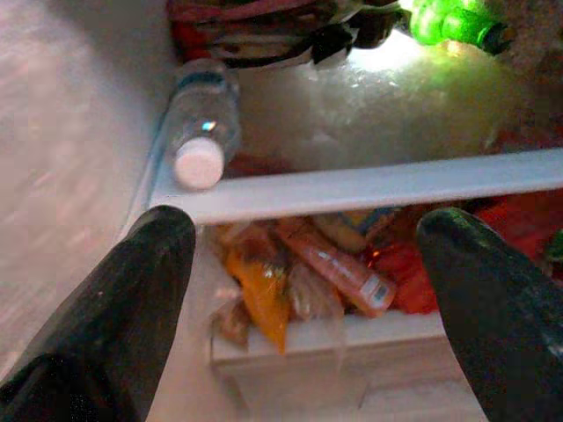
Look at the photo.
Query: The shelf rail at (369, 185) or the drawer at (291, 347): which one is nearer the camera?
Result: The shelf rail.
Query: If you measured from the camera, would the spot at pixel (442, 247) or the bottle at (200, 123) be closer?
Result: The spot at pixel (442, 247).
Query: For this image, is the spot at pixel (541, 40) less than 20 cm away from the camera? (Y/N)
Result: N.
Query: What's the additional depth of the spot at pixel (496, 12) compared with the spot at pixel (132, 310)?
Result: 31.0 cm.
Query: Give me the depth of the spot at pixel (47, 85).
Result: 13.4 cm.
